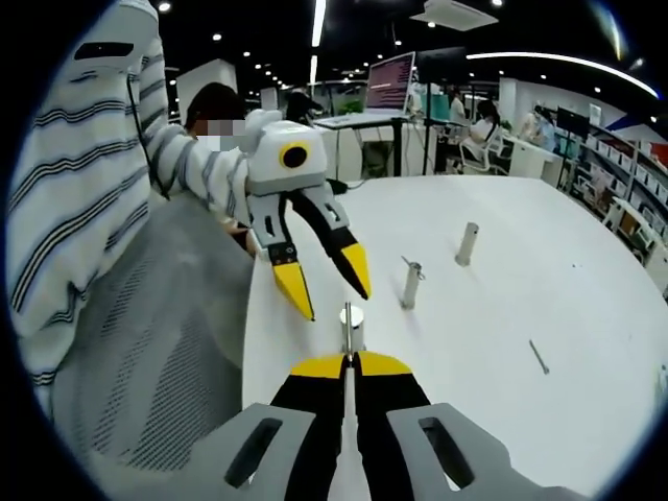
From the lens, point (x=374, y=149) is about 2080 millimetres away.
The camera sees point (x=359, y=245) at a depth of 196 millimetres.
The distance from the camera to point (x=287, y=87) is 4204 millimetres.
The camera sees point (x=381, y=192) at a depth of 521 millimetres.
